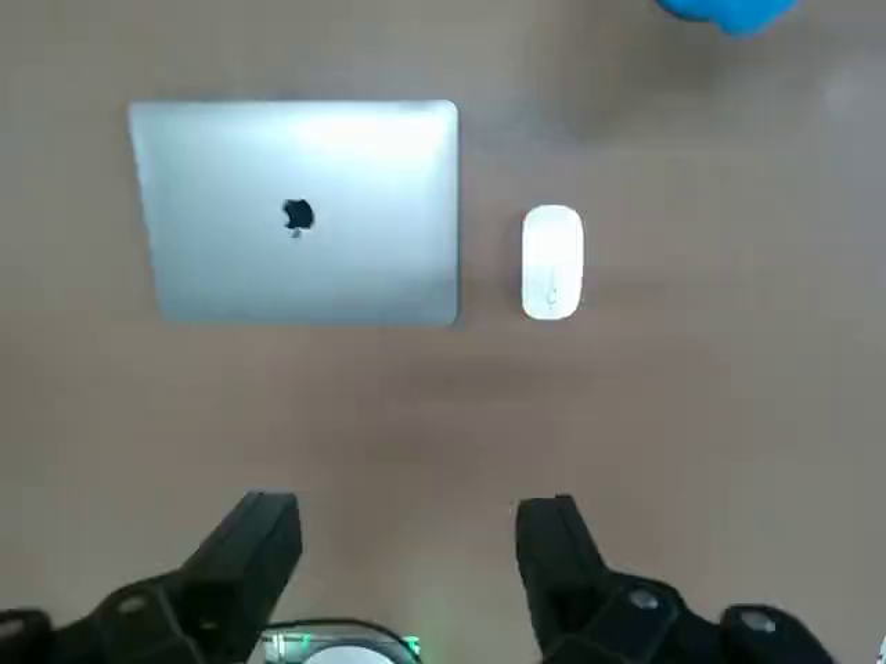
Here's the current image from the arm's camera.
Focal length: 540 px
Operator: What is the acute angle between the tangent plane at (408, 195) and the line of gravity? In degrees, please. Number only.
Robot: 90
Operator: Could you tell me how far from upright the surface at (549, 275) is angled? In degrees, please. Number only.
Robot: 89
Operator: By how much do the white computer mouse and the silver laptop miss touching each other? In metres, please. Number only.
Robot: 0.062
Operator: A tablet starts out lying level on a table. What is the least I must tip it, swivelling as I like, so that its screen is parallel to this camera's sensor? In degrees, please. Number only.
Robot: 16
